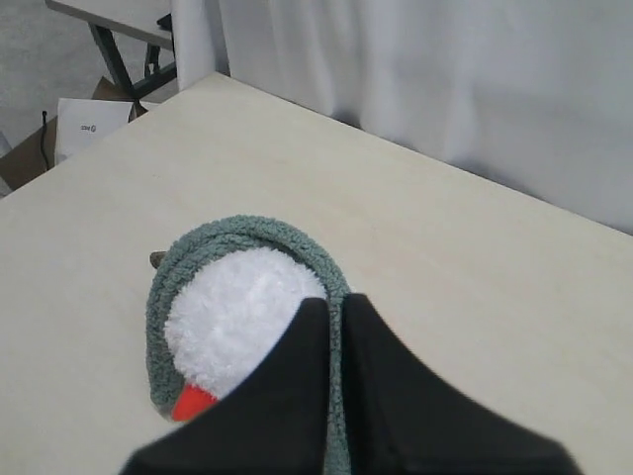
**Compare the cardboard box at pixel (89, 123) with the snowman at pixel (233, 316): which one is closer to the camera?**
the snowman

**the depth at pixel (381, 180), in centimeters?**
62.4 cm

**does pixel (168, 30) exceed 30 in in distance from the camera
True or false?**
true

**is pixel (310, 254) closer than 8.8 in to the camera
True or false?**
false

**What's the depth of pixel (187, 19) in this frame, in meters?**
0.733 m

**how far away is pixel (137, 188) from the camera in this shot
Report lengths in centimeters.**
63.2 cm

